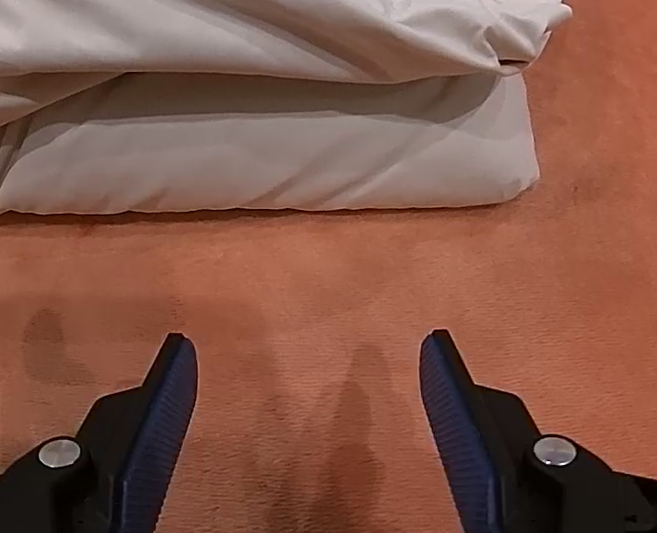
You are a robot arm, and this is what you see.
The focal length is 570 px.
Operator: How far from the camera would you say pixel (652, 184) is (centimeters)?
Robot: 17.2 centimeters
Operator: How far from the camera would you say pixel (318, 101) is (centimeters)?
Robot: 14.5 centimeters
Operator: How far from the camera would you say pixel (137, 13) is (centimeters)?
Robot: 11.2 centimeters
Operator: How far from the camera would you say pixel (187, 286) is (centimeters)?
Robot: 15.6 centimeters
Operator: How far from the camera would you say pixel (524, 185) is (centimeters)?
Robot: 16.3 centimeters
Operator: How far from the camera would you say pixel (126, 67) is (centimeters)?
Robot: 11.9 centimeters
